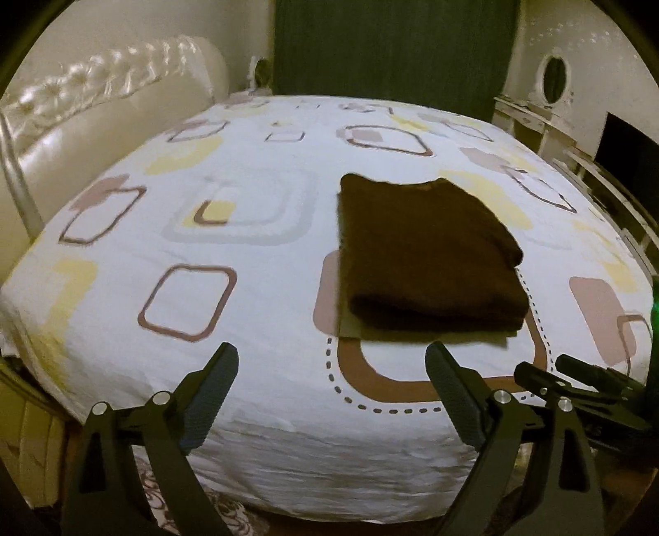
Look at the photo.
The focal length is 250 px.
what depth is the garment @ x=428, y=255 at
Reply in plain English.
The estimated depth of the garment @ x=428, y=255 from the camera is 25.1 centimetres.
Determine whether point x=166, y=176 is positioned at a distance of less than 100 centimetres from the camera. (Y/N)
Y
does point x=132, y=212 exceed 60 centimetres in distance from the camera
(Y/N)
N
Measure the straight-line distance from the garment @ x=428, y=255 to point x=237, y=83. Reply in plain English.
The distance from the garment @ x=428, y=255 to point x=237, y=83 is 260.0 centimetres.
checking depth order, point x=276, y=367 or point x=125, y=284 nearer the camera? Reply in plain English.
In the depth comparison of point x=276, y=367 and point x=125, y=284, the closer one is point x=276, y=367.
